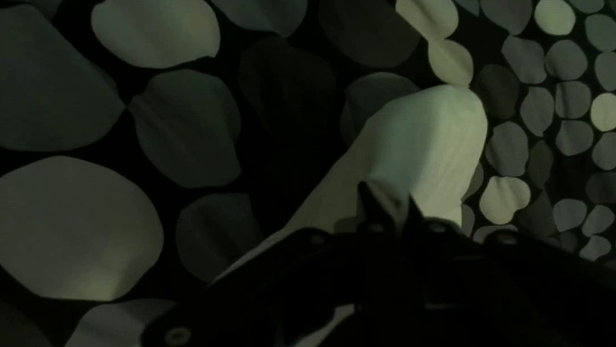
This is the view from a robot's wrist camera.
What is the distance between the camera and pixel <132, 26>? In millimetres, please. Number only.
281
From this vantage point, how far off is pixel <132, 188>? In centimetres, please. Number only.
26.5
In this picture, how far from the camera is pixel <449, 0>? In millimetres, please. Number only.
371
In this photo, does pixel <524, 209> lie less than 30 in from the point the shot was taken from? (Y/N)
Y
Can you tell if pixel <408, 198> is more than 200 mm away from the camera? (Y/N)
N
